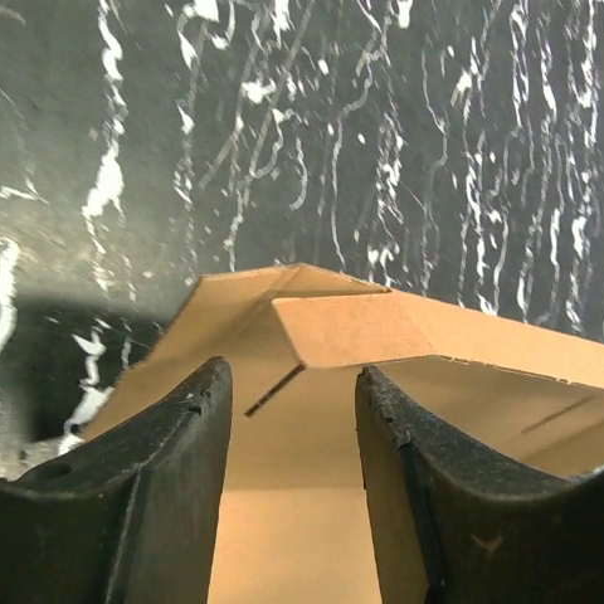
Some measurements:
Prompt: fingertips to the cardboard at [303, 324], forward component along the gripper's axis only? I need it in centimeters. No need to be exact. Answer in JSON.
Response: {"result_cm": 1}

